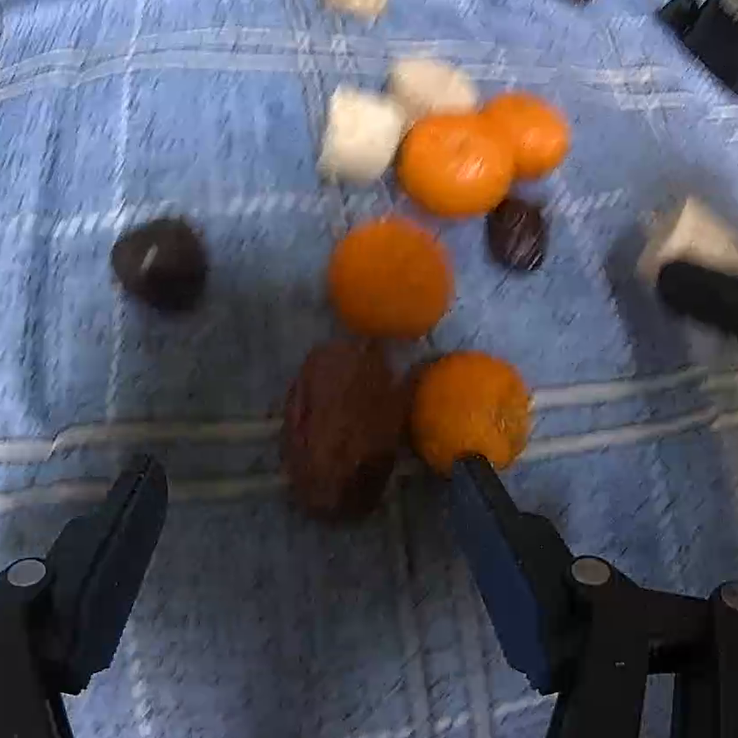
<question>If the aim is to nudge the orange at pixel 468,408 so it ends up further from the dark date, should the gripper contact the orange at pixel 468,408 on its left or right side from the camera's perspective?</question>
<answer>left</answer>
<question>Would moving the orange at pixel 468,408 leftward in the camera view bring it horizontally closer to the dark date?</question>
<answer>yes</answer>
